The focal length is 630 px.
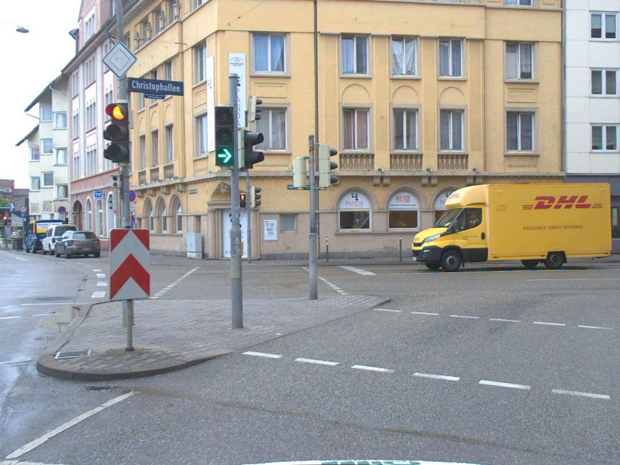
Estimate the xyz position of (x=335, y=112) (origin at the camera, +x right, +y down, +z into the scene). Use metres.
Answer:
(1.15, -5.14, 28.21)

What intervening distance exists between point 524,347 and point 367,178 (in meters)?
21.0

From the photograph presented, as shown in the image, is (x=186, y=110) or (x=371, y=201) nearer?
(x=371, y=201)

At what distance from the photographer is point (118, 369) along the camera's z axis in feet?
21.3

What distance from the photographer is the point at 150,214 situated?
37.7 m

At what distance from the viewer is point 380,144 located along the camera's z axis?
28451 mm

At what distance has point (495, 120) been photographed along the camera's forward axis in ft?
96.0

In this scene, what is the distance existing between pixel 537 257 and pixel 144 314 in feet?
48.8

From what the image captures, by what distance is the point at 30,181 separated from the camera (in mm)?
67554

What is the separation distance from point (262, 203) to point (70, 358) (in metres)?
21.3

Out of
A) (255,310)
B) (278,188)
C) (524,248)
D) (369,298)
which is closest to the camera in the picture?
(255,310)

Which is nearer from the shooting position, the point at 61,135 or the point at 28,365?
the point at 28,365

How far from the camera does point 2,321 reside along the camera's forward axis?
34.2 ft

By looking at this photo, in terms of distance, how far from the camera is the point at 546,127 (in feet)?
97.0

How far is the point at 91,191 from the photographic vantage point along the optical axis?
48059 millimetres

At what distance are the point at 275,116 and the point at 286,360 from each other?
2259 centimetres

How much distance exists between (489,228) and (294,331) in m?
13.5

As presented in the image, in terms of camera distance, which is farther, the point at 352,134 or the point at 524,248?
the point at 352,134

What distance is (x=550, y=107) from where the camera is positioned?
2958cm

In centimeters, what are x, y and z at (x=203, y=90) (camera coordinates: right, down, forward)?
(-496, -630, 2945)

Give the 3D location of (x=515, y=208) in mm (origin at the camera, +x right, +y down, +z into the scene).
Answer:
(6975, -782, 20938)

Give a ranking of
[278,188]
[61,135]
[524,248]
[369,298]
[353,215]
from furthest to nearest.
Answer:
[61,135]
[353,215]
[278,188]
[524,248]
[369,298]

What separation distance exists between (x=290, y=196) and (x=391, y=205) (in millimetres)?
4837
